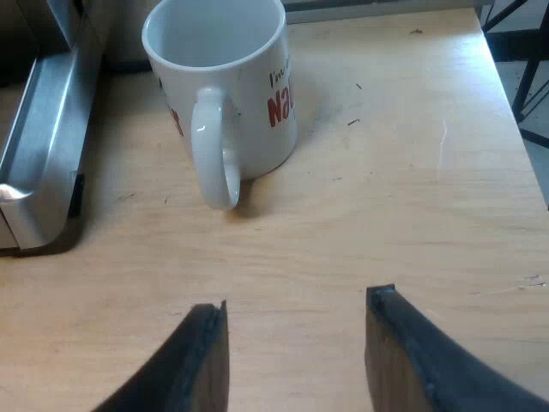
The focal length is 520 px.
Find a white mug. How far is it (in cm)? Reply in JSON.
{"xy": [218, 51], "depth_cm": 34.2}
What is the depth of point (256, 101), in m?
0.296
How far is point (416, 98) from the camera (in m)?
0.378
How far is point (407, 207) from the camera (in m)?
0.326
